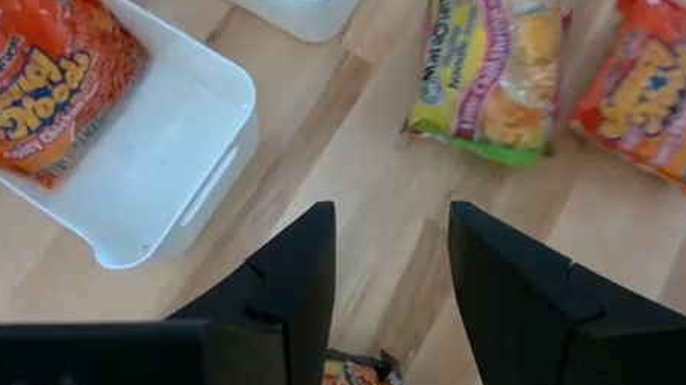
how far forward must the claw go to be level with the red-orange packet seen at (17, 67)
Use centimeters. 20.2 cm.
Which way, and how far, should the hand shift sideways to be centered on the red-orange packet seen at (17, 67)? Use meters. Left by 0.216 m.
